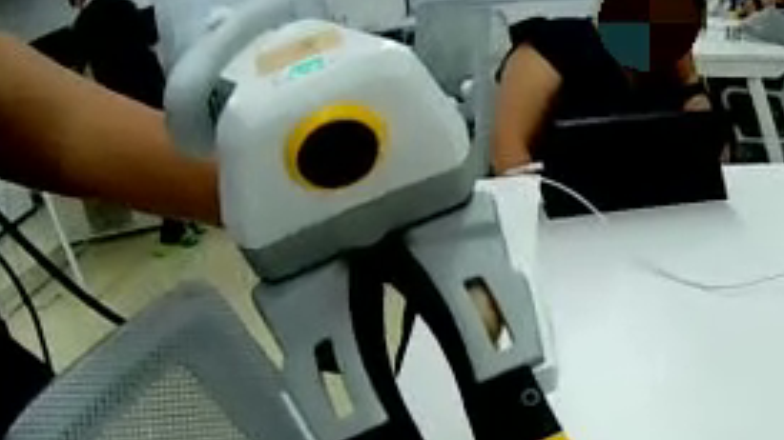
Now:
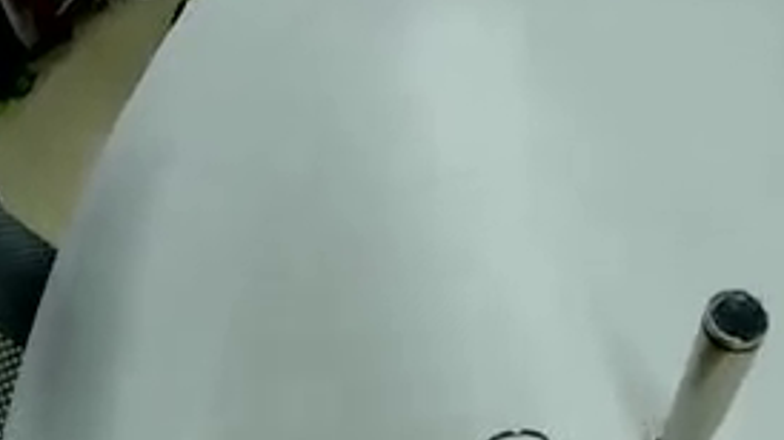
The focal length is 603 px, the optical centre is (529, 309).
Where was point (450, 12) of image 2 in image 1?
[640, 334]
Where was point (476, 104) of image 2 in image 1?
[661, 417]
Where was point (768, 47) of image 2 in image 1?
out of view
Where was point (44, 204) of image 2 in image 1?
hidden
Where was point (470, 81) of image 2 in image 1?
[656, 398]
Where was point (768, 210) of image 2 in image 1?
out of view
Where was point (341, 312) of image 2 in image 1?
out of view
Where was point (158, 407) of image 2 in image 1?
out of view
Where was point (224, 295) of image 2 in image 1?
out of view
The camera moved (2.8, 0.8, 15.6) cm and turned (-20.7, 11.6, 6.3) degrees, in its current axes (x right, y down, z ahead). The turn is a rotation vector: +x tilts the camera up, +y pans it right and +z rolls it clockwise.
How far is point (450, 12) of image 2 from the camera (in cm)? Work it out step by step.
Match in image 1: (640, 334)
Lens distortion: too large to triangulate
Estimated depth: about 29.8 cm
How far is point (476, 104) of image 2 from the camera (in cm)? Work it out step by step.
Match in image 1: (661, 417)
Lens distortion: too large to triangulate
Estimated depth: about 23.8 cm
